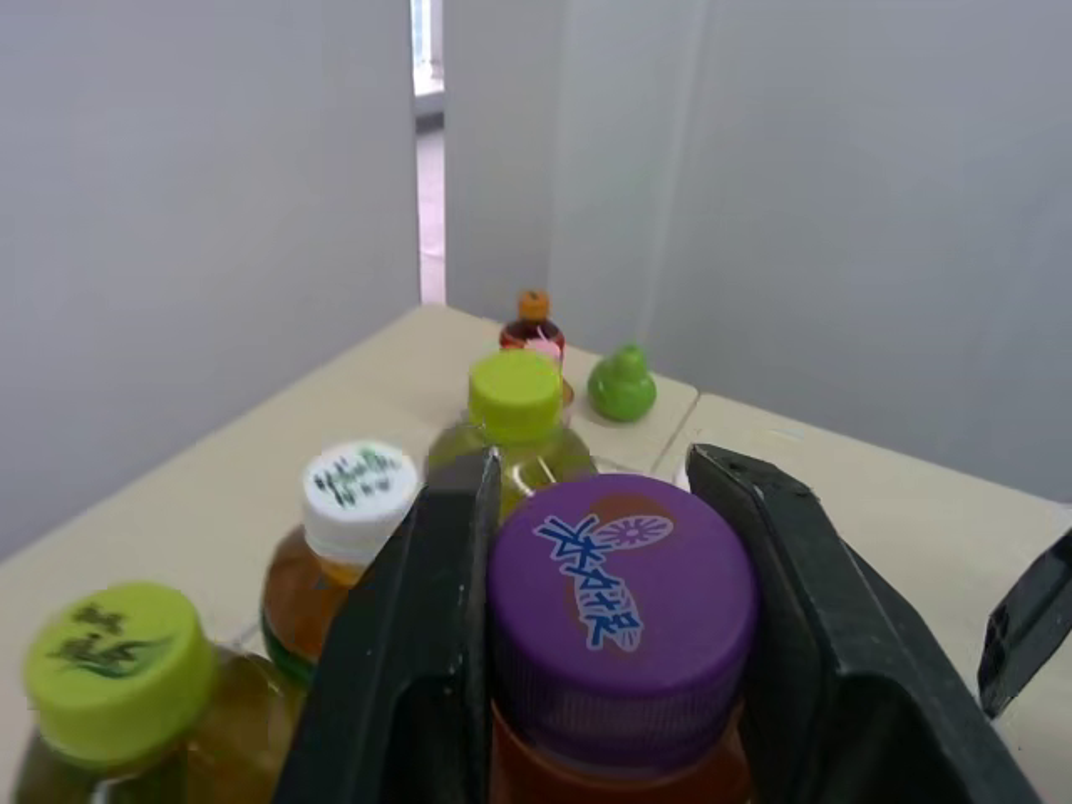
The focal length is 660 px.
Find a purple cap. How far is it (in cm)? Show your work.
Position in the image: (623, 585)
Endpoints: (623, 474), (623, 767)
Apparent size = 767 - 474 = 293 px
Physical size ~ 3.3 cm
Distance = focal length * physical size / apparent size = 660 * 3.3 / 293 = 7.4 cm
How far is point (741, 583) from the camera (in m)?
0.07
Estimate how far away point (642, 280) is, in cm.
96.3
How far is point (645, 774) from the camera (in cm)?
6.7
